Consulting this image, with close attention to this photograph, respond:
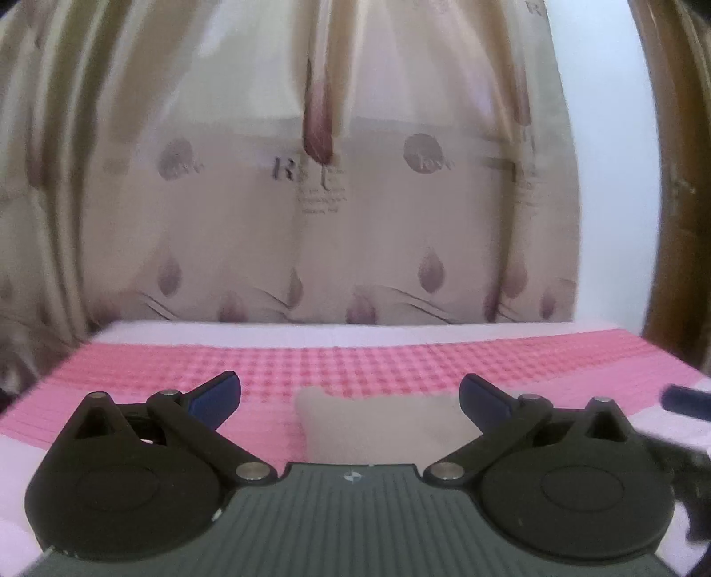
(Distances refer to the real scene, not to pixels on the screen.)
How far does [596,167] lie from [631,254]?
0.936 ft

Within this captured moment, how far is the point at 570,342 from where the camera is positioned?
21.83 inches

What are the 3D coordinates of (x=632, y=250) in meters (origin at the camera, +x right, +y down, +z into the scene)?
(0.795, -0.134, 0.671)

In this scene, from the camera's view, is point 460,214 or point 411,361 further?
point 460,214

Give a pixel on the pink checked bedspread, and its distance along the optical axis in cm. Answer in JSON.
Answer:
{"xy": [400, 369], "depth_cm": 46.6}

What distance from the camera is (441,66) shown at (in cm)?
49.6

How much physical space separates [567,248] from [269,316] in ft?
2.179

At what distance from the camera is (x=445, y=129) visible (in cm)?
53.9

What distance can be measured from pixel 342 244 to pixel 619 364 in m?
0.568

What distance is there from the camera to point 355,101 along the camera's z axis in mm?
503

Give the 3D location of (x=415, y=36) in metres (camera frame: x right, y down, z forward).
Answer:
(0.123, -0.496, 0.472)

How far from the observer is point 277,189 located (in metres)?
0.543

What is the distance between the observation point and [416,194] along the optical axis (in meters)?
0.573

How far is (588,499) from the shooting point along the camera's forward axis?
1.63 inches

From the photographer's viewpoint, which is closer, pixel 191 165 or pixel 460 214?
pixel 191 165

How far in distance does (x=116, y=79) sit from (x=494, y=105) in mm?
715

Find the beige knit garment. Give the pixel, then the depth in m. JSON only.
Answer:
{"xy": [382, 426], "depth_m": 0.319}

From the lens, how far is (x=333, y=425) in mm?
317

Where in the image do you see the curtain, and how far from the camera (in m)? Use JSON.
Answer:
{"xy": [356, 222], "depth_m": 0.576}

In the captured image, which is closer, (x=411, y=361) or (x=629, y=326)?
(x=411, y=361)
